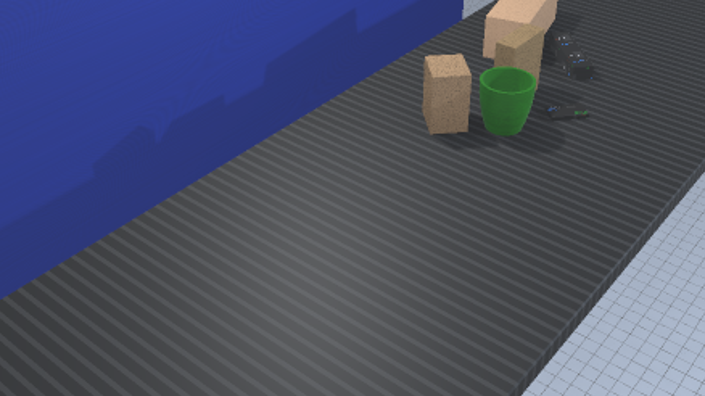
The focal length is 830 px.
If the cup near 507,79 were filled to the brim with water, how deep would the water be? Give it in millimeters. 72 mm
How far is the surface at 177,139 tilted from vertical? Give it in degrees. 0°
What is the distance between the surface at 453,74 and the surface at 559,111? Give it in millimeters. 189 mm
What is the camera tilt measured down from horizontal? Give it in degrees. 37°
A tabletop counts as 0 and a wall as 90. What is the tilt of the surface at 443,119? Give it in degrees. 90°
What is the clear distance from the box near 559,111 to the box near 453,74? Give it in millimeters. 126 mm
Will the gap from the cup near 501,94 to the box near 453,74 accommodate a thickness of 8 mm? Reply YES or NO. YES
